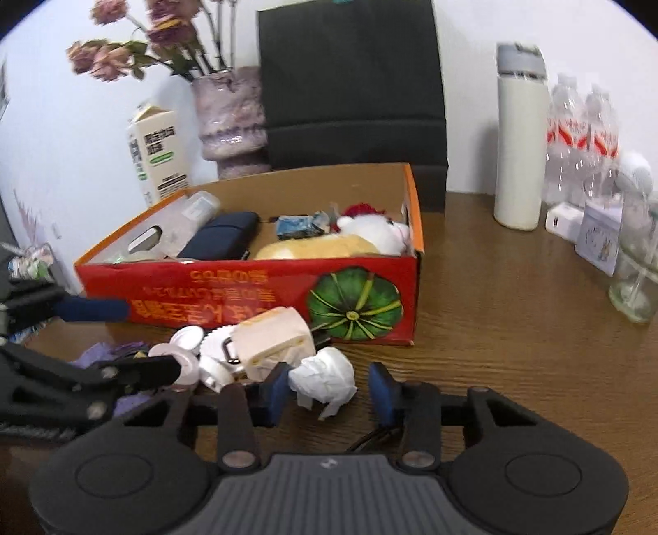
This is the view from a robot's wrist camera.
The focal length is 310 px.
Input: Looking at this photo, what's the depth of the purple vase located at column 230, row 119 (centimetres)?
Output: about 39 centimetres
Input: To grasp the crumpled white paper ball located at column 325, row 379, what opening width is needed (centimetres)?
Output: about 4 centimetres
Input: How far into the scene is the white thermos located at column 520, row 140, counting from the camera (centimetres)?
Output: about 26 centimetres
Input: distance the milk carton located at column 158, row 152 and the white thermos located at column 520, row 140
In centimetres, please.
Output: about 49 centimetres
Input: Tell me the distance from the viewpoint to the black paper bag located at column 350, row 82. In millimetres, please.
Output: about 324 millimetres
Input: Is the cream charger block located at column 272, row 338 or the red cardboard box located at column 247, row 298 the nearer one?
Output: the cream charger block
